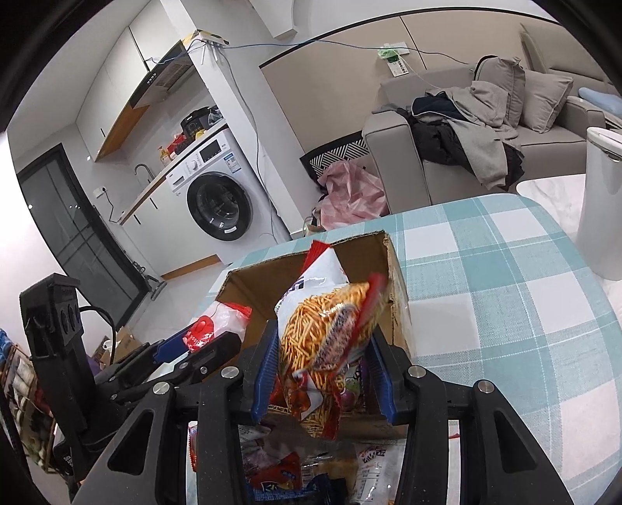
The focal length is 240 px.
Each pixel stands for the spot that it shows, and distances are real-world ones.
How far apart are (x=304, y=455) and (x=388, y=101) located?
6.694ft

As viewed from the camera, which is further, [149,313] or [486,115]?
[149,313]

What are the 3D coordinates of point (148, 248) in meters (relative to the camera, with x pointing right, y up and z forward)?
(-2.005, 0.236, 2.210)

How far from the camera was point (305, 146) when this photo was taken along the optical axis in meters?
1.933

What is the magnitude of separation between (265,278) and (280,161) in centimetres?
150.9

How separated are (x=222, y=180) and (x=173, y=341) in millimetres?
1521

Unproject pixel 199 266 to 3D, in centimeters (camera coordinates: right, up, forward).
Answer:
(-128.1, 2.7, 225.2)

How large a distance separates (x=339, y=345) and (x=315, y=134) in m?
2.119

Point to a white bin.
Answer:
(598, 201)

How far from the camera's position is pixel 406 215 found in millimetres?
460

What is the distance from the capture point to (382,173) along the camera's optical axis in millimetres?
1127

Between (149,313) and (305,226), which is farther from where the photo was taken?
(149,313)

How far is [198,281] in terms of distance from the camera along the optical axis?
6.805 feet

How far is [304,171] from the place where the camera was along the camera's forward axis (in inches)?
75.14

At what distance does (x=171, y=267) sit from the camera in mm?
2362

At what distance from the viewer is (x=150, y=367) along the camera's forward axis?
0.698ft

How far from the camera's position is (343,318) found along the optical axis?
89 mm

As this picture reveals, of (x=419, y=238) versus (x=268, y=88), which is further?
(x=268, y=88)
